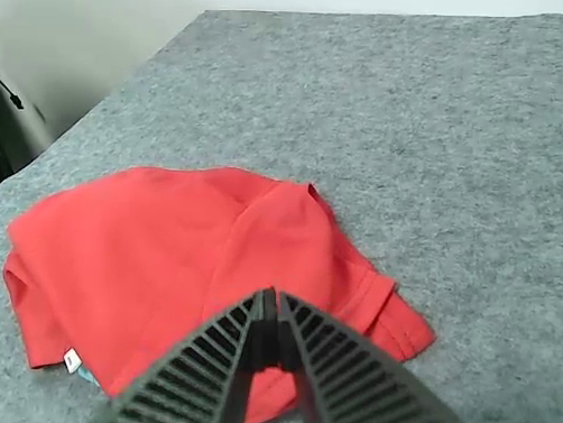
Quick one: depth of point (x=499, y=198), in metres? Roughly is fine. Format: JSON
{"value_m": 0.30}

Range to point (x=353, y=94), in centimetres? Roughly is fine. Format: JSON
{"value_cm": 42}

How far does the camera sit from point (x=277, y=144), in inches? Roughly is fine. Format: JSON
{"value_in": 16}

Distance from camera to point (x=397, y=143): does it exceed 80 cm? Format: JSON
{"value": false}

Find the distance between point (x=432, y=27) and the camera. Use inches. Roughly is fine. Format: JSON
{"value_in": 18}

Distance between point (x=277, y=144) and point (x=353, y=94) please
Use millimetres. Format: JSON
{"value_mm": 80}

